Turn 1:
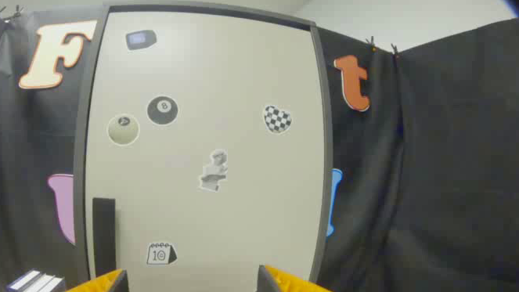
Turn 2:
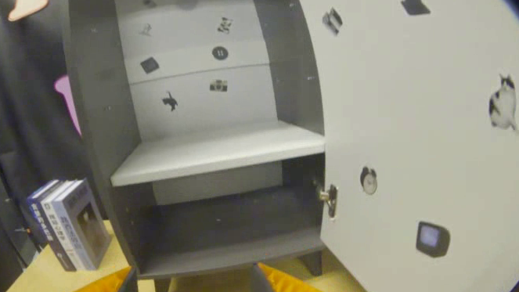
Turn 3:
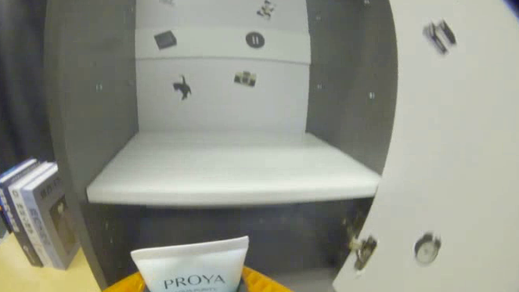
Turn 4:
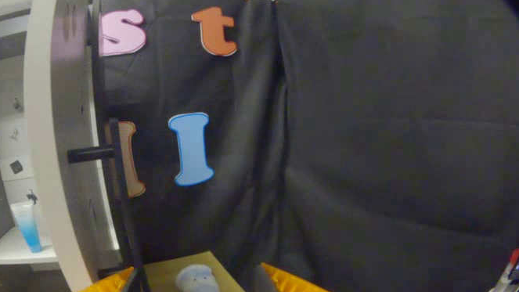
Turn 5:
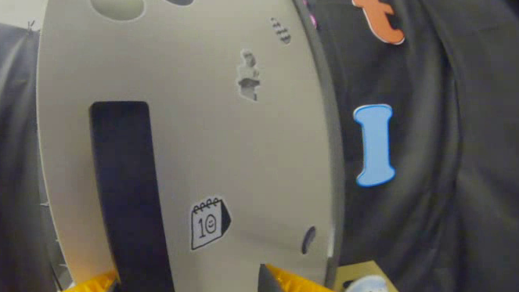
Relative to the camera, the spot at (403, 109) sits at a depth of 86.6 cm.
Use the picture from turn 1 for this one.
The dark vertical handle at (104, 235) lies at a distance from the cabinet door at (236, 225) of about 18.2 cm.
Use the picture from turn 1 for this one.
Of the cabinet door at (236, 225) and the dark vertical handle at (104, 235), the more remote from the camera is the cabinet door.
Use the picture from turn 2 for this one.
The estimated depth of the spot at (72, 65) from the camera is 26.2 cm.
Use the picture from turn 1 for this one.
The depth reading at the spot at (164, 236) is 30.6 cm.
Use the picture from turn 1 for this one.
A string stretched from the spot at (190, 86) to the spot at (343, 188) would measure 83.0 cm.
